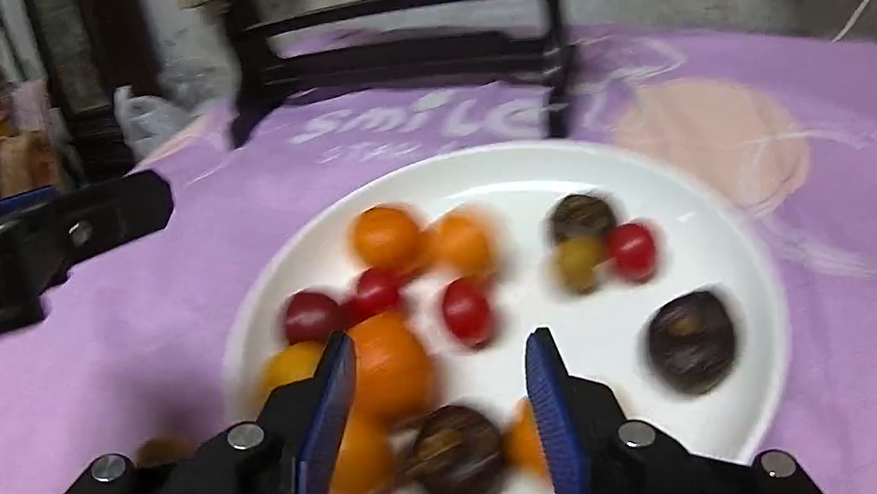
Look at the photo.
To grasp the glossy red round tomato at x=465, y=307, the gripper must open about 22 mm.
Physically, the glossy red round tomato at x=465, y=307 is about 32 mm in length.
The camera sees the small red fruit at x=377, y=293 at a depth of 229 mm.
Comparing the dark fruit at x=691, y=339 with the glossy red round tomato at x=465, y=307, the object at greater depth is the glossy red round tomato.
